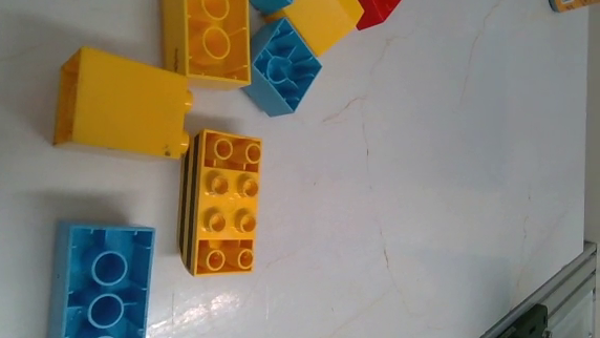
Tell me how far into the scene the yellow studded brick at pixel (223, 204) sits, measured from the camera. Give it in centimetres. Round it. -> 18 cm
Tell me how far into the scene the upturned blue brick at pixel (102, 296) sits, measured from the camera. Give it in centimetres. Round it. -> 15 cm
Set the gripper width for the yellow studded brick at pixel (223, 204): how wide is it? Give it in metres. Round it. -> 0.04 m
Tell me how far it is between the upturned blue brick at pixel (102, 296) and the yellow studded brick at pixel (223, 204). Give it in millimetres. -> 63 mm
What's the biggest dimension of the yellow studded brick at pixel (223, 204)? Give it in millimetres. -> 63 mm
